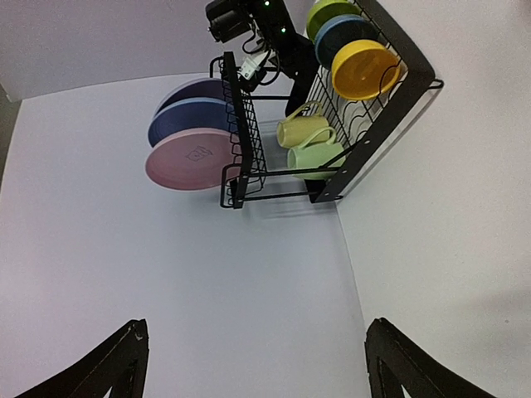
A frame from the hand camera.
fingers -> the dark blue bowl @ x=343, y=29: lateral, vertical, depth, in cm?
right by 13.2, up by 15.7 and forward by 38.8
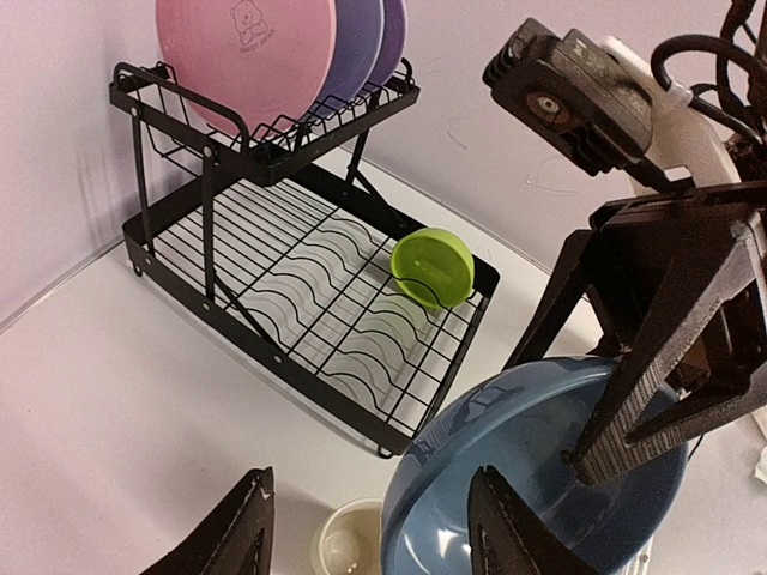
fingers -> the dark blue bowl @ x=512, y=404: lateral, vertical, depth, in cm?
right by 3.5, up by 1.9 and forward by 1.1
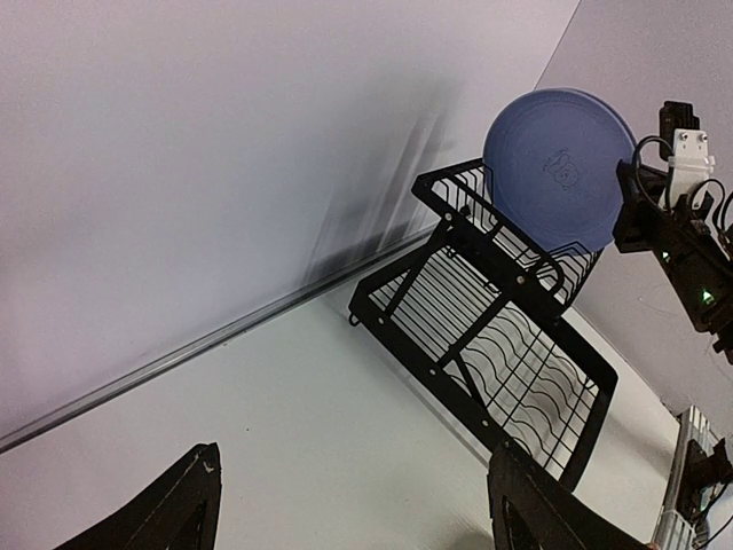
fingers -> the blue plate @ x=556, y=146: lateral, vertical, depth, in cm?
right by 23.1, up by 4.7 and forward by 35.8
